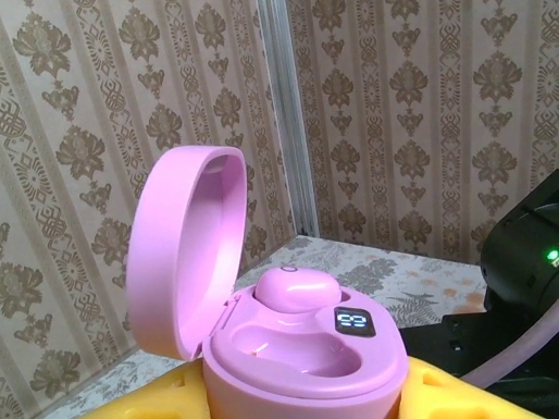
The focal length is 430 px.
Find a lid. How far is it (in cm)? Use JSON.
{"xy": [181, 219], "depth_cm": 6.1}
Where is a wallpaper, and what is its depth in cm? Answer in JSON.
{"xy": [82, 72], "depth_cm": 56.1}
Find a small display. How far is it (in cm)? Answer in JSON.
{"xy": [352, 321], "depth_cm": 9.2}
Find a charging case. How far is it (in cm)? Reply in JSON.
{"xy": [305, 382], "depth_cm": 6.6}
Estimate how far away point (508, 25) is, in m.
0.596
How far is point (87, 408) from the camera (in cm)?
54.2
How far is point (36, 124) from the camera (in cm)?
52.6
